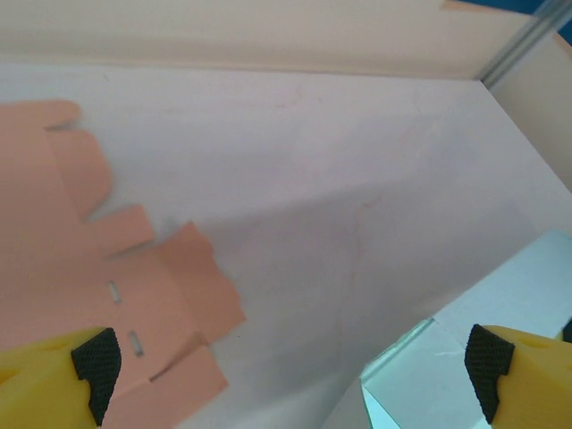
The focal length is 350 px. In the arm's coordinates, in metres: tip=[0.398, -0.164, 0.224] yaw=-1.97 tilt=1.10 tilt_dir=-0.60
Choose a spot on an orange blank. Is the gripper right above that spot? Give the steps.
Orange blank: at (81, 269)
Spot straight below the gripper: (192, 417)
Gap right in the image: about -0.101 m
Gap up in the image: about 0.098 m
Image right, in the arm's axes = (cos(yaw), sin(yaw)) = (cos(-1.97), sin(-1.97)) = (-0.389, -0.921)
Image up, in the arm's axes = (-sin(yaw), cos(yaw)) = (0.921, -0.389)
Move = gap right * image right + gap up * image up = -0.101 * (-0.389, -0.921) + 0.098 * (0.921, -0.389) = (0.130, 0.055) m
New position = tip + move = (0.398, -0.164) + (0.130, 0.055) = (0.528, -0.109) m
Distance to move = sqrt(0.130^2 + 0.055^2) = 0.141 m
Lined up (within 0.02 m)? 0.141 >= 0.02, so no
